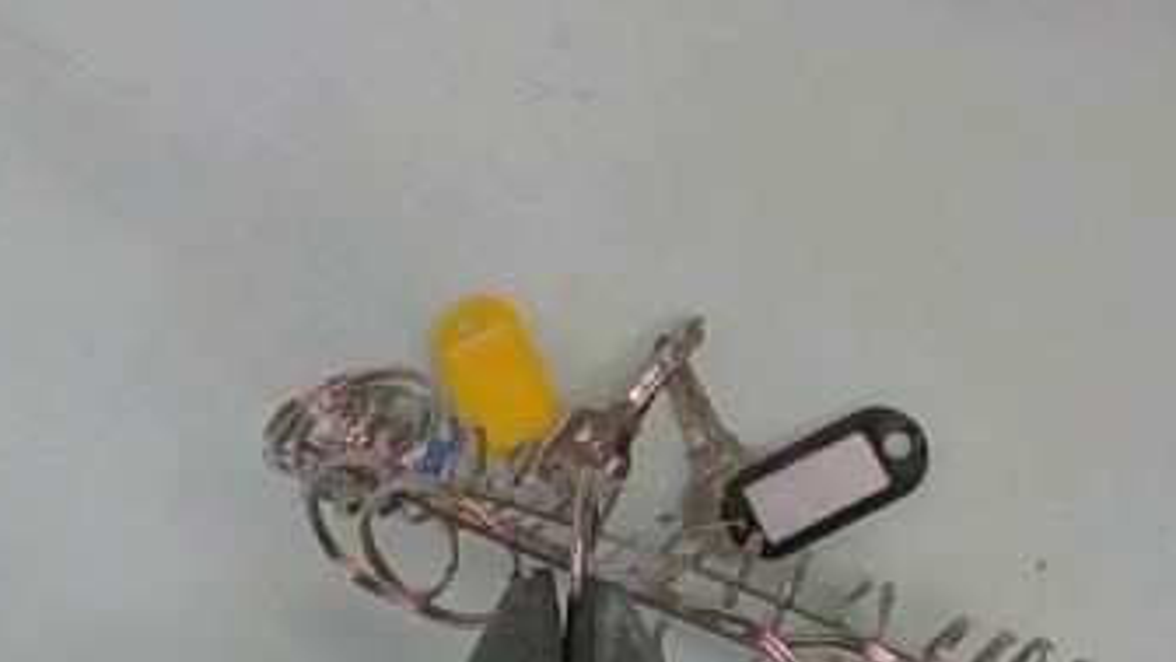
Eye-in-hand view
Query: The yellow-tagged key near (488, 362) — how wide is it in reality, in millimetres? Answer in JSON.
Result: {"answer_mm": 22}
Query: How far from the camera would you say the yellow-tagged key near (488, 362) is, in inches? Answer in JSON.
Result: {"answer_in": 12.3}
